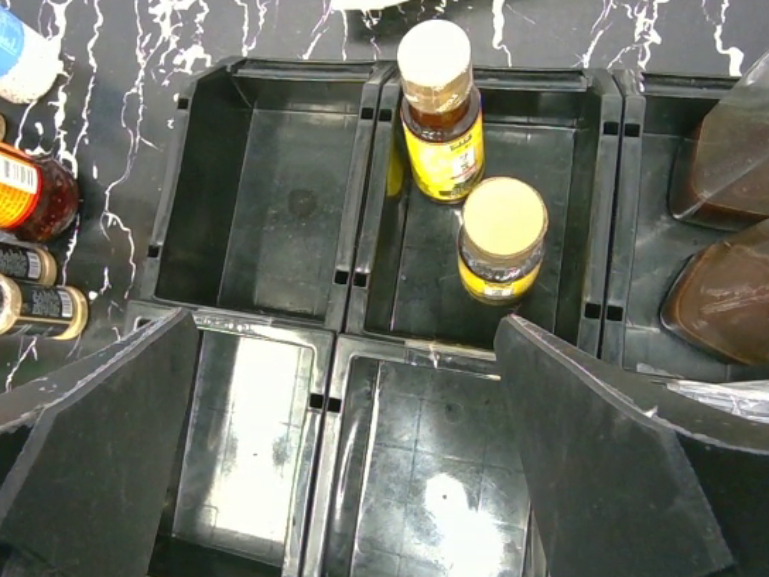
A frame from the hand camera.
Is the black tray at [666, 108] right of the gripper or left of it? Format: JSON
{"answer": "right"}
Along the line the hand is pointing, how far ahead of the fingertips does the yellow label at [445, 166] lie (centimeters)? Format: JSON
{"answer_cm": 13.8}
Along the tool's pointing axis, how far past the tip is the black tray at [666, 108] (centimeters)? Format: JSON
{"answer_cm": 17.8}
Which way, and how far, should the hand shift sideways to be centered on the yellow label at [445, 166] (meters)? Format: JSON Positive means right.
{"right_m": 0.054}
